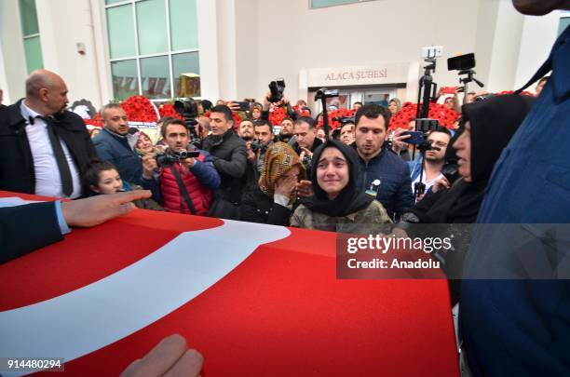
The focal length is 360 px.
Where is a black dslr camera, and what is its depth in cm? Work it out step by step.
Pixel: (174, 156)
Opposite edges: (156, 159), (199, 153)
Apparent size = √((199 - 156)² + (159 - 153)²) = 43 px
True size ≈ 30.2 cm
Depth = focal length × true size / apparent size = 360 × 30.2 / 43 = 252.8 cm
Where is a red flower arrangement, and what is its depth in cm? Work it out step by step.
Pixel: (433, 114)
Opposite edges: (390, 117), (458, 114)
Apparent size = √((458 - 390)² + (117 - 114)²) = 68 px
True size ≈ 77.9 cm
Depth = focal length × true size / apparent size = 360 × 77.9 / 68 = 412.4 cm
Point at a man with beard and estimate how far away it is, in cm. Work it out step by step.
Pixel: (381, 162)
Opposite edges: (363, 106), (399, 218)
Apparent size = √((399 - 363)² + (218 - 106)²) = 118 px
True size ≈ 81.8 cm
Depth = focal length × true size / apparent size = 360 × 81.8 / 118 = 249.6 cm
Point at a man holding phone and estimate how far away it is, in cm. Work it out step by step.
Pixel: (181, 173)
Opposite edges: (165, 123), (193, 214)
Apparent size = √((193 - 165)² + (214 - 123)²) = 95 px
True size ≈ 70.3 cm
Depth = focal length × true size / apparent size = 360 × 70.3 / 95 = 266.4 cm
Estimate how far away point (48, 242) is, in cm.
120.7
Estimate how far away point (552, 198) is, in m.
0.942
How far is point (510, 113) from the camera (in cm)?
149.7
